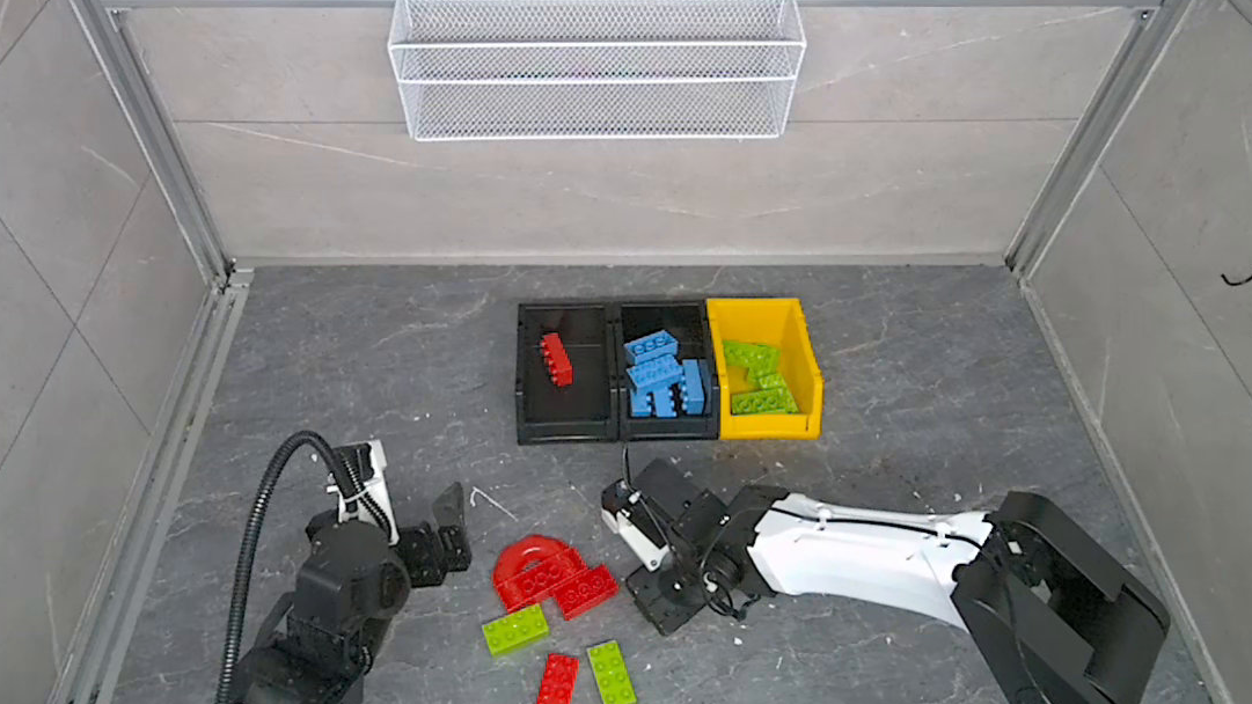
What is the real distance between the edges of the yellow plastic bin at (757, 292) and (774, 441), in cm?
19.7
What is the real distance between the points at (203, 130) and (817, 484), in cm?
89.5
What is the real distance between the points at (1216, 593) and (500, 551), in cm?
78.5
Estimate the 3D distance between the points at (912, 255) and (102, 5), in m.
1.11
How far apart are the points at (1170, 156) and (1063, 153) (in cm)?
15.8
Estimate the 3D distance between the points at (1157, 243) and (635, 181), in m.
0.64
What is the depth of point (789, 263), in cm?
124.0
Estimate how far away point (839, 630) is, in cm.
89.0
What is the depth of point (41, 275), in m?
0.87
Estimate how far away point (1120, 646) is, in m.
0.48
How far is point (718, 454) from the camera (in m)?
1.03
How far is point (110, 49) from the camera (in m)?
0.97
